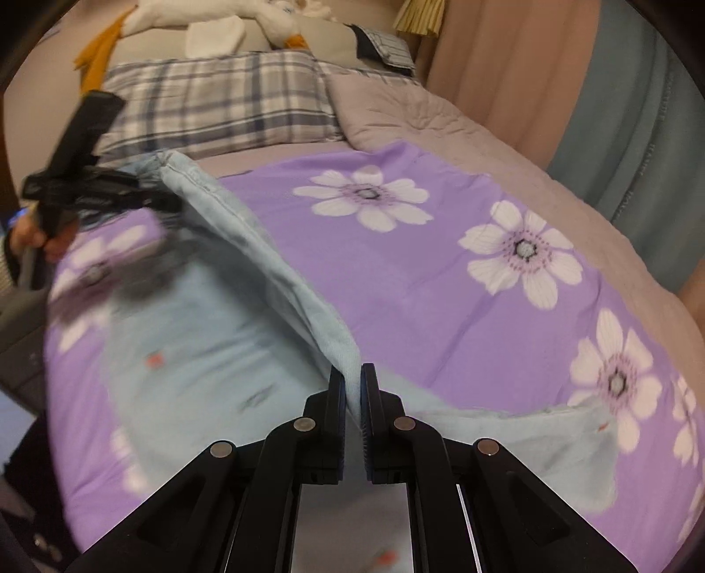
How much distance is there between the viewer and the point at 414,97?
74.0 centimetres

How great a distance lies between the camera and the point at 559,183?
80.5 cm

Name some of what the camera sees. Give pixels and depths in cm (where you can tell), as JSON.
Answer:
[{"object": "bed", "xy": [488, 156], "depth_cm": 76.3}, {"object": "pants", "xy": [190, 334]}]

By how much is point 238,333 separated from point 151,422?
120mm

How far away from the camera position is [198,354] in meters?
0.214

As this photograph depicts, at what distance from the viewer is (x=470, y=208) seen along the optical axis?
0.489 m

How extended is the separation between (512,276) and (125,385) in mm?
546

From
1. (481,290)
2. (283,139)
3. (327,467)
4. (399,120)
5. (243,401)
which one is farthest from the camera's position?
(399,120)

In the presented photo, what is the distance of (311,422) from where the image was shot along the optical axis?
0.076m

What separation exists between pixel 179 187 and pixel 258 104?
1.971 ft

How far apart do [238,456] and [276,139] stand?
2.507ft

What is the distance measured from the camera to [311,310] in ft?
0.397

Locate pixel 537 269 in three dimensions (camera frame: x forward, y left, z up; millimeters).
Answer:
(397, -328, 60)

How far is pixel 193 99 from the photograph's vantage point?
0.448 m

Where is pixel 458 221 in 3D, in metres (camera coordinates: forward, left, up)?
(0.495, -0.211, 0.163)

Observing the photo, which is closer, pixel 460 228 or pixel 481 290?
pixel 481 290

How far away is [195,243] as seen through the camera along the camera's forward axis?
11.27 inches

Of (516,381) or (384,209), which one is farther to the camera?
(384,209)
